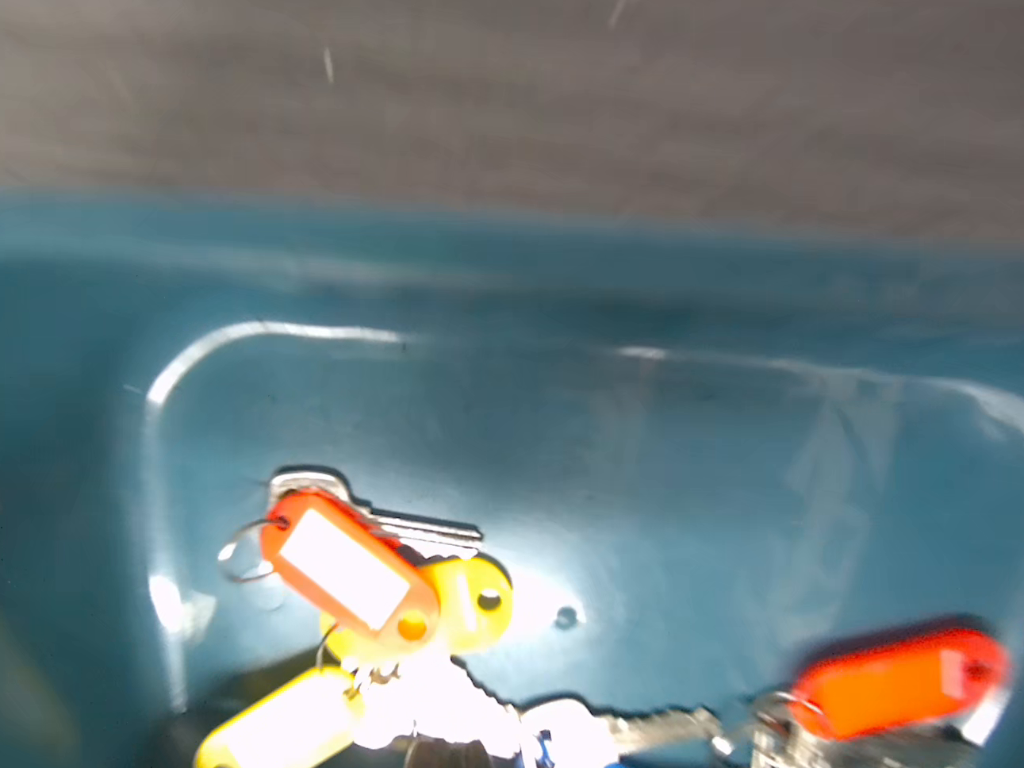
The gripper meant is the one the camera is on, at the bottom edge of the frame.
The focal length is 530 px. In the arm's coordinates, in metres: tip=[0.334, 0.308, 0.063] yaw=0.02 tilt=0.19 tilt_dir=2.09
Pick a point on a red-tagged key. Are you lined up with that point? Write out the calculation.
Red-tagged key: pixel (912, 681)
Spot straight below the gripper: (484, 619)
Gap right in the picture ~ 0.106 m
Gap up in the picture ~ -0.009 m
Picture right, in the arm's axes = (cos(yaw), sin(yaw)) = (cos(0.02), sin(0.02)) = (1.000, 0.020)
Picture up, in the arm's axes = (-sin(yaw), cos(yaw)) = (-0.020, 1.000)
Move = gap right * picture right + gap up * picture up = 0.106 * (1.000, 0.020) + (-0.009) * (-0.020, 1.000) = (0.106, -0.007) m
New position = tip + move = (0.334, 0.308) + (0.106, -0.007) = (0.440, 0.301) m
Distance to move = sqrt(0.106**2 + (-0.007)**2) = 0.106 m
Lined up (within 0.02 m)? 0.106 >= 0.02, so no
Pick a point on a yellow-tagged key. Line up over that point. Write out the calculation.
Yellow-tagged key: pixel (293, 730)
Spot straight below the gripper: (484, 619)
Gap right in the picture ~ -0.050 m
Gap up in the picture ~ -0.030 m
Picture right, in the arm's axes = (cos(yaw), sin(yaw)) = (cos(0.02), sin(0.02)) = (1.000, 0.020)
Picture up, in the arm's axes = (-sin(yaw), cos(yaw)) = (-0.020, 1.000)
Move = gap right * picture right + gap up * picture up = -0.050 * (1.000, 0.020) + (-0.030) * (-0.020, 1.000) = (-0.049, -0.031) m
New position = tip + move = (0.334, 0.308) + (-0.049, -0.031) = (0.285, 0.277) m
Distance to move = sqrt((-0.049)**2 + (-0.031)**2) = 0.058 m
Lined up before the move (within 0.02 m)? 0.058 >= 0.02, so no
